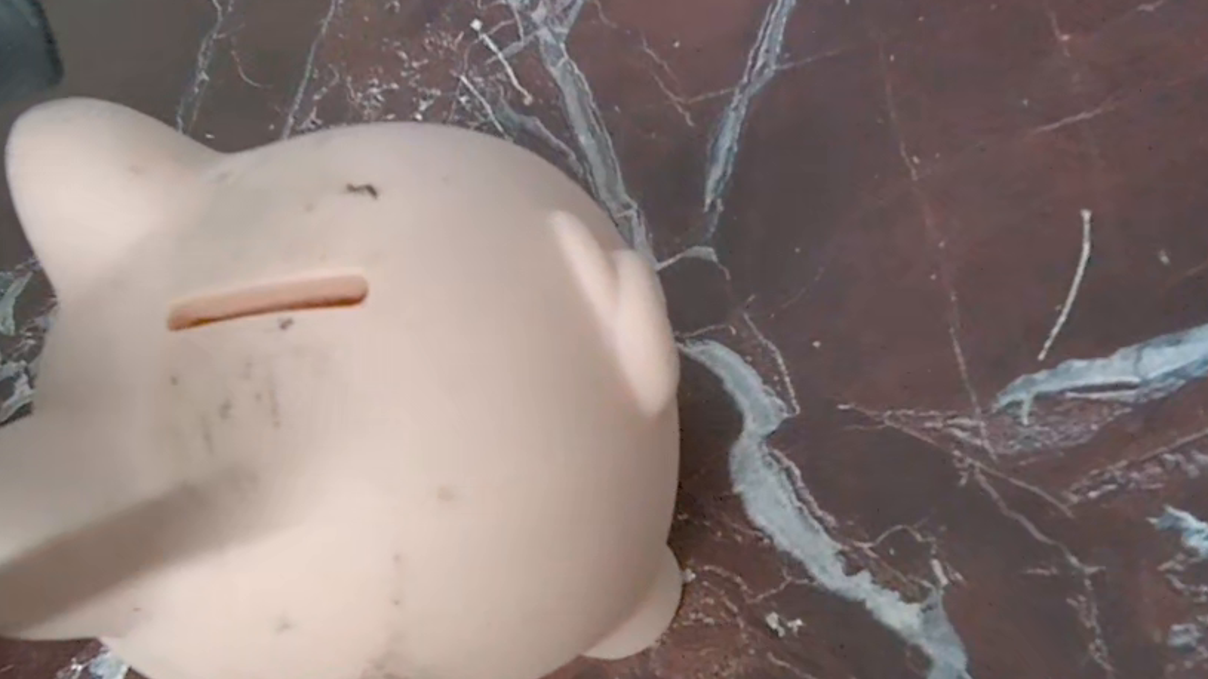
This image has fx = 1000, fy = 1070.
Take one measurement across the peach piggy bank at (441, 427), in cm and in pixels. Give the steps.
True size ~ 10.1 cm
Opposite edges: (35, 397), (676, 445)
Apparent size = sqrt((676 - 35)**2 + (445 - 397)**2) = 643 px
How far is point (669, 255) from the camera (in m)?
0.247
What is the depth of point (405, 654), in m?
0.156
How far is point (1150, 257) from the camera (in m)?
0.211
